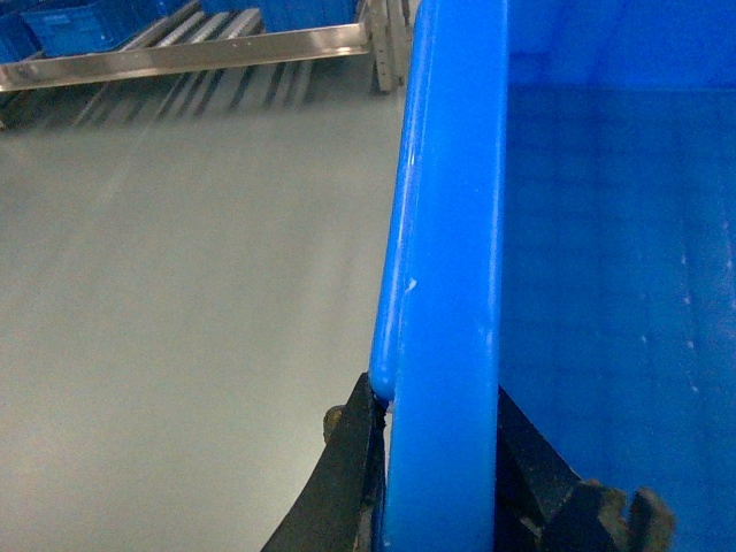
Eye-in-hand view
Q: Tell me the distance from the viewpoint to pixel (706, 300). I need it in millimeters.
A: about 223 mm
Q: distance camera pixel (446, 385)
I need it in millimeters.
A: about 67 mm
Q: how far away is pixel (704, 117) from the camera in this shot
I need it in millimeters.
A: about 253 mm
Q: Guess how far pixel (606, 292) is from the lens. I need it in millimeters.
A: about 228 mm
